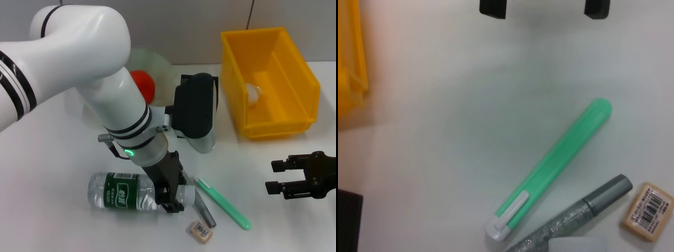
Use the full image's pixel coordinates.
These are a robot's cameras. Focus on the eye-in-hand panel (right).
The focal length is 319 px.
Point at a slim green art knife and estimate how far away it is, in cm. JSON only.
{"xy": [553, 171], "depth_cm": 22.5}
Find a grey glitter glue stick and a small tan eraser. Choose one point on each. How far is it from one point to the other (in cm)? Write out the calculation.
Grey glitter glue stick: pixel (574, 223), depth ≈ 20.8 cm
Small tan eraser: pixel (648, 211), depth ≈ 20.1 cm
Difference across the image ≈ 4.5 cm
Depth difference = 20.8 - 20.1 = 0.7 cm
Distance = sqrt(difference across the image^2 + depth difference^2) = sqrt(4.5^2 + 0.7^2) = 4.6 cm
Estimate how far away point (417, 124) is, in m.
0.25
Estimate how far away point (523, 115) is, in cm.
25.1
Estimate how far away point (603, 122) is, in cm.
24.5
